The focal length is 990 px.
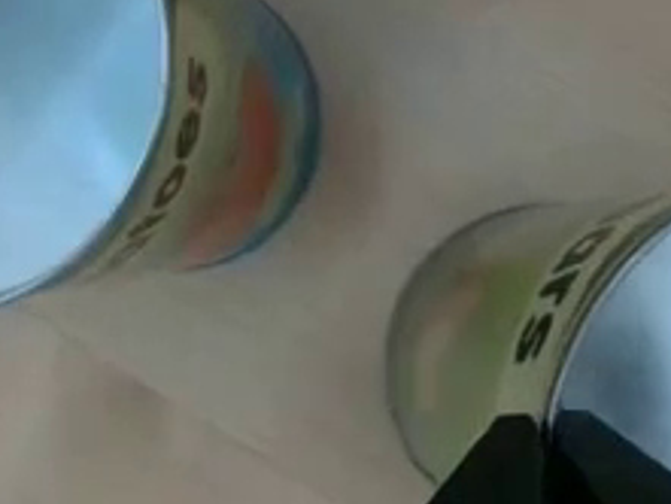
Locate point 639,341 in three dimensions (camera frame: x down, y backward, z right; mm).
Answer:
(11, -116, 37)

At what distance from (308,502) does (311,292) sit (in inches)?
3.02

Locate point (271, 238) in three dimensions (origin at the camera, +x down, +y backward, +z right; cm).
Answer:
(-0.3, -22.5, -1.4)

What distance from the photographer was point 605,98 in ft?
0.690

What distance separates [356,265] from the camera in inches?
8.74

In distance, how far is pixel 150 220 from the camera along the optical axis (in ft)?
0.463

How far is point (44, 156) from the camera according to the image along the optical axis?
13.1 centimetres

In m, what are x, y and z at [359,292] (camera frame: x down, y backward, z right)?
(0.009, -0.222, 0.006)

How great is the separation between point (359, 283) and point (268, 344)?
0.025 meters

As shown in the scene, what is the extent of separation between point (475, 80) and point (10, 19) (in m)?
0.111

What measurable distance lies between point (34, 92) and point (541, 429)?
77mm

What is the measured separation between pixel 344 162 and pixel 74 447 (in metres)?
0.123

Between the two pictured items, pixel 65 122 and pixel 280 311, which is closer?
pixel 65 122

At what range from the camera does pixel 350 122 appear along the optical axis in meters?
0.221

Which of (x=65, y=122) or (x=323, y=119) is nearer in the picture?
(x=65, y=122)

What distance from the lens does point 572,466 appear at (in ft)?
0.290

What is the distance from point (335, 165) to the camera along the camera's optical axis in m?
0.222

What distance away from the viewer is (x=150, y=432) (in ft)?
0.920

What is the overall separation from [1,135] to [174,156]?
21mm

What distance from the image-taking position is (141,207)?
133 mm
